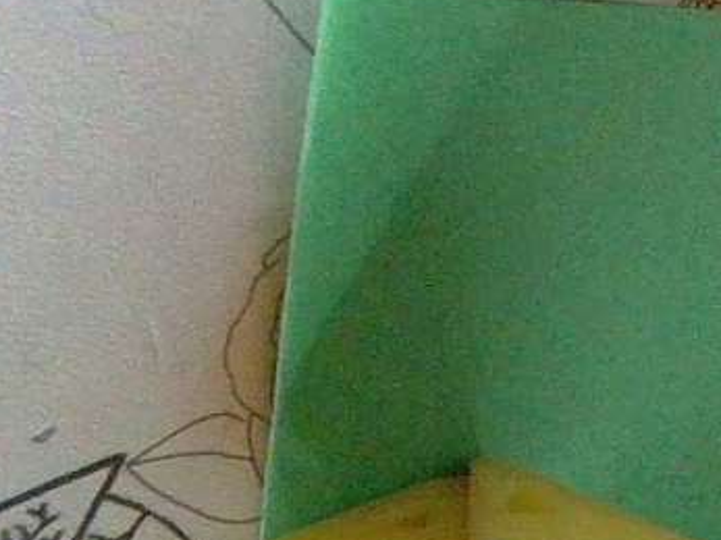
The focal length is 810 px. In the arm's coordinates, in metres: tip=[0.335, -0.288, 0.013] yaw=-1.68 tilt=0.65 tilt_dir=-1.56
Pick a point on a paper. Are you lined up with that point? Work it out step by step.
Paper: at (574, 210)
Spot straight below the gripper: (465, 502)
Error right in the picture ≈ 0.011 m
Error up in the picture ≈ 0.034 m
Picture right, in the arm's axes = (cos(yaw), sin(yaw)) = (cos(-1.68), sin(-1.68)) = (-0.109, -0.994)
Picture up, in the arm's axes = (-sin(yaw), cos(yaw)) = (0.994, -0.109)
Move = error right × picture right + error up × picture up = 0.011 × (-0.109, -0.994) + 0.034 × (0.994, -0.109) = (0.033, -0.015) m
Goal = tip + move = (0.335, -0.288) + (0.033, -0.015) = (0.368, -0.303) m
Length of the move = √(0.033² + (-0.015)²) = 0.036 m
Lined up (within 0.02 m)? 0.036 ≥ 0.02, so no
